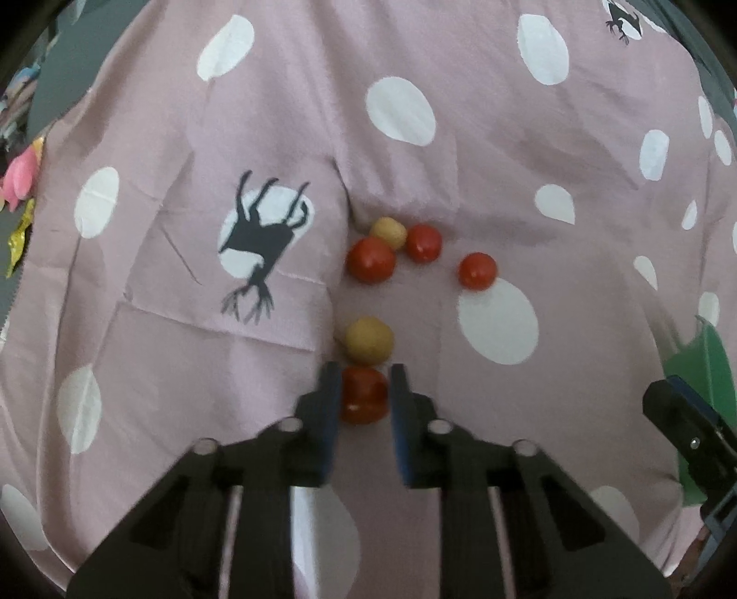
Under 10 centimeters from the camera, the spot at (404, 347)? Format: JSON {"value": false}
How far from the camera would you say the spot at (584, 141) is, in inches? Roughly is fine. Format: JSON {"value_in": 8}
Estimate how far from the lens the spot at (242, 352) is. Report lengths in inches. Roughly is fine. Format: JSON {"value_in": 6}
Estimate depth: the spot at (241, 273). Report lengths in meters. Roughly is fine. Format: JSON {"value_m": 0.16}
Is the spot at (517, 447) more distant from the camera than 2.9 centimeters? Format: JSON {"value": true}
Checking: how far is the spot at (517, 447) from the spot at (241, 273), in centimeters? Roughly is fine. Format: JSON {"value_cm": 17}
